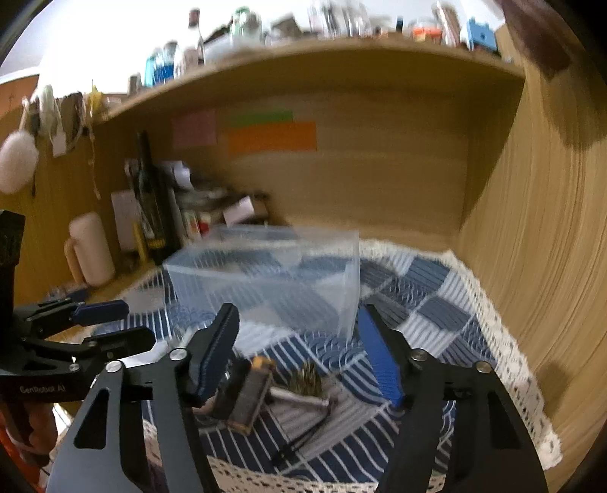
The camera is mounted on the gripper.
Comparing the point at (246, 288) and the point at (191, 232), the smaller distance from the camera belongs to the point at (246, 288).
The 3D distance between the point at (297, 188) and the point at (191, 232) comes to 0.25m.
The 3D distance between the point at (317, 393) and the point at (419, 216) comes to 0.39m.
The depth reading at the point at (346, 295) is 0.23m.
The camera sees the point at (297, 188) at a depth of 0.49m.
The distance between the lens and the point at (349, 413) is 0.17m.
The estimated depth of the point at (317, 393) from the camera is 0.19m.
